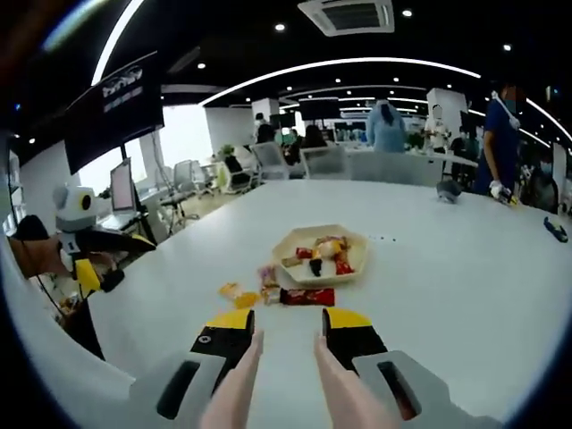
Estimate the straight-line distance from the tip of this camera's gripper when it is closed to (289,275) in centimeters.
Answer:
24.7

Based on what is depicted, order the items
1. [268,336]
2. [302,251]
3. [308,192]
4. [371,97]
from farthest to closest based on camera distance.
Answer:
[371,97], [308,192], [302,251], [268,336]

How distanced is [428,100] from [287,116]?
4.536 m

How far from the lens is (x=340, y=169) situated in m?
1.815

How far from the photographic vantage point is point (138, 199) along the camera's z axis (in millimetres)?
700

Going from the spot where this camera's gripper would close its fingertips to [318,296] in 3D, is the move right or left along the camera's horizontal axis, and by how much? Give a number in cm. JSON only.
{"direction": "right", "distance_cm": 3.9}

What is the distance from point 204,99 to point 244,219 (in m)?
5.567

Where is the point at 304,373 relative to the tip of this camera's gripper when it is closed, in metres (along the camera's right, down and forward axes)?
(0.008, 0.144, 0.062)

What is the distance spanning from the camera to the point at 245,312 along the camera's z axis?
0.095 meters

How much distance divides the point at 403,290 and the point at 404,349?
0.124m

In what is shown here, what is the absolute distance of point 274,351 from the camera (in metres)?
0.225

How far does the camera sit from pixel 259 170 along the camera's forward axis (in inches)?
91.04

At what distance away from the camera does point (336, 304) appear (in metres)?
0.295

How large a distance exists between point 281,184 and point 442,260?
0.909 m

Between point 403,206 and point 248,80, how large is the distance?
179.55 inches

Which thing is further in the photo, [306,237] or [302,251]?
[306,237]

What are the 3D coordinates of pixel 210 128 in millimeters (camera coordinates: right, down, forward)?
(-2431, -2878, 4962)

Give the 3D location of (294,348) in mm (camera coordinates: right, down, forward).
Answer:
(7, 182, 229)

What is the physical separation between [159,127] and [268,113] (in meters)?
5.942

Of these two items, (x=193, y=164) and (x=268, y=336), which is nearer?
(x=268, y=336)

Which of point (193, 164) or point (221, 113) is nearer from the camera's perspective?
point (193, 164)

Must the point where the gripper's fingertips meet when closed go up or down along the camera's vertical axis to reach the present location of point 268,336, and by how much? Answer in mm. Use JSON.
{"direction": "down", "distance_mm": 121}

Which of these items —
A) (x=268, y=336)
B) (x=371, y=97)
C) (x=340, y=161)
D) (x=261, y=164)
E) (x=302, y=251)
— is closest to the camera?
(x=268, y=336)

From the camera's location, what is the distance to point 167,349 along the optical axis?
0.216 metres

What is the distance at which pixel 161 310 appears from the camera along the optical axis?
298 millimetres

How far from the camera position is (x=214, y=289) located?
1.176ft

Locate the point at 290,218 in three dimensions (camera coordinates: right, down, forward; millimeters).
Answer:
(2, -10, 636)
